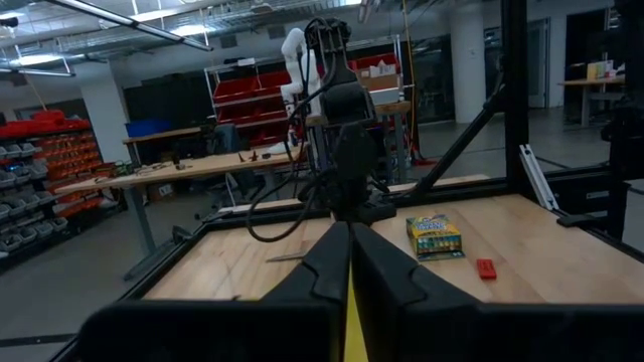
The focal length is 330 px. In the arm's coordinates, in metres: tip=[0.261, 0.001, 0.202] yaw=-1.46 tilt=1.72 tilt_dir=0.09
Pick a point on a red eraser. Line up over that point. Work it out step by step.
Red eraser: at (484, 262)
Where the gripper would land: below the image
Gap right in the image: about 0.196 m
Gap up in the image: about 0.338 m
Image right, in the arm's axes = (cos(yaw), sin(yaw)) = (cos(-1.46), sin(-1.46)) = (0.111, -0.994)
Image up, in the arm's axes = (-sin(yaw), cos(yaw)) = (0.994, 0.111)
Move = gap right * image right + gap up * image up = 0.196 * (0.111, -0.994) + 0.338 * (0.994, 0.111) = (0.358, -0.157) m
Target = tip + move = (0.261, 0.001) + (0.358, -0.157) = (0.619, -0.156) m
Distance to move = sqrt(0.358^2 + (-0.157)^2) = 0.391 m
Lined up to begin with (within 0.02 m)? 0.391 >= 0.02, so no
